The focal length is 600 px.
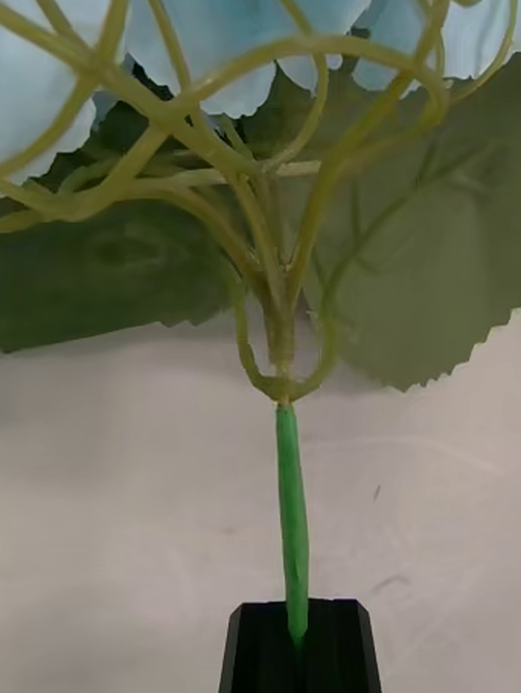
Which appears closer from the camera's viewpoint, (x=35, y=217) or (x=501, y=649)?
(x=35, y=217)

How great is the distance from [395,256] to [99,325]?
67mm

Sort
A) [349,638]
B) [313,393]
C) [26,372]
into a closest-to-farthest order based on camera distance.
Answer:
[349,638] → [26,372] → [313,393]

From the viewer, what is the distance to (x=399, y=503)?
15.1cm

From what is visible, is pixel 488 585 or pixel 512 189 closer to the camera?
pixel 512 189

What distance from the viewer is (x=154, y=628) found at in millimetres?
132

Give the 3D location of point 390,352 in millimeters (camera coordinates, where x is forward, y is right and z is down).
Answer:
(142, 31, 1)

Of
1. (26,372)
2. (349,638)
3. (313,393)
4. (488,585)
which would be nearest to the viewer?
(349,638)

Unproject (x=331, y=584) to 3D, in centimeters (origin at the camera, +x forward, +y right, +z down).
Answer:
(14.7, 1.7, 5.8)

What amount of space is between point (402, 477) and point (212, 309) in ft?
0.216

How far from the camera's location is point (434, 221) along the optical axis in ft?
0.456

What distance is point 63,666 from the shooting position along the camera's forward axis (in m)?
0.126

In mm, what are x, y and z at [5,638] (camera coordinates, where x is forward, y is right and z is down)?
(121, -50, 57)

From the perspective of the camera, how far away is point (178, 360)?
12.4 centimetres

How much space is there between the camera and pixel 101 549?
0.411ft

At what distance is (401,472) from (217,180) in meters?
0.085

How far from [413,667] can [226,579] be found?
6.5 cm

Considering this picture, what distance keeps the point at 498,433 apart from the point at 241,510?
0.241 feet

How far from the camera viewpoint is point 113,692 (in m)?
0.131

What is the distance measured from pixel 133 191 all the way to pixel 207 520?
0.071m

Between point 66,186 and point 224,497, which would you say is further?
point 224,497

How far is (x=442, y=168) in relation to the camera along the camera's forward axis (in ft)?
0.452

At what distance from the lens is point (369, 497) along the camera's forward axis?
14.7cm
